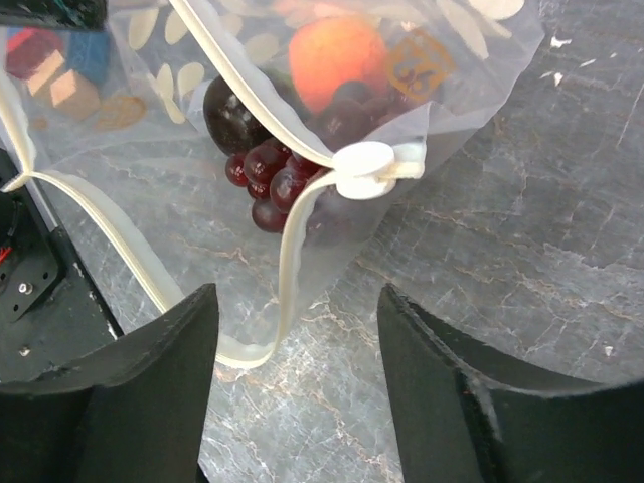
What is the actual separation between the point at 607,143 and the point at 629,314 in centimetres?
9.5

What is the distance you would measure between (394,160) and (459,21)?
0.748 feet

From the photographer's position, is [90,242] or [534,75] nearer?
[534,75]

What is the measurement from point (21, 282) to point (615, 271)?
0.44 meters

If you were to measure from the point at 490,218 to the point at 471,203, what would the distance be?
1.4cm

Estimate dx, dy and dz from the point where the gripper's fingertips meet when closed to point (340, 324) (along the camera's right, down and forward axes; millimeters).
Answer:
(20, 34, 122)

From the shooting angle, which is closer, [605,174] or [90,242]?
[605,174]

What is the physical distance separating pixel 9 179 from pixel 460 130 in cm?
42.1

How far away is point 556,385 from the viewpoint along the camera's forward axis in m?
0.07

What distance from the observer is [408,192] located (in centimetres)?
28.0

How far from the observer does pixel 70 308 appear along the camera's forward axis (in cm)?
35.2

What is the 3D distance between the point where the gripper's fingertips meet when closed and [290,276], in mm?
7

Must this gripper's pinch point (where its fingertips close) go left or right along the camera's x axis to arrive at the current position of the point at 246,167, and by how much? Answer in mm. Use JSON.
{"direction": "left", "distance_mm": 33}

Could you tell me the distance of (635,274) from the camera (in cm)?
22.6

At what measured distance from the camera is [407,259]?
26.8 centimetres

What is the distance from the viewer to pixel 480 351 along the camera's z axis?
0.09m

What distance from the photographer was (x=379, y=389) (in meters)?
0.25

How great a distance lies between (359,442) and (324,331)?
0.07m

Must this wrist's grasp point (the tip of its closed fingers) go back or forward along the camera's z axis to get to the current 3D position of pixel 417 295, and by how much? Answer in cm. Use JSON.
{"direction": "forward", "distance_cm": 11.1}

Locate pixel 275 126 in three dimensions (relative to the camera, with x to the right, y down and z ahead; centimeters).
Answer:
(-1.3, -3.1, 11.7)

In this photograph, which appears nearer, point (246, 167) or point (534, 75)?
point (246, 167)

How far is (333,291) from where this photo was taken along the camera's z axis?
0.916ft

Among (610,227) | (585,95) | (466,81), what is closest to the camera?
(610,227)

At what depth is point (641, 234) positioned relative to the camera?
0.754 ft

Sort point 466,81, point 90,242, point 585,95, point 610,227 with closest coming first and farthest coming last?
point 610,227 < point 585,95 < point 466,81 < point 90,242

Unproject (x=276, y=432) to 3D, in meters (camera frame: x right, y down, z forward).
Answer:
(-0.028, 0.118, 0.267)

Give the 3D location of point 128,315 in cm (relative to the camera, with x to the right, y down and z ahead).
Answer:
(-15.1, 5.8, 33.1)
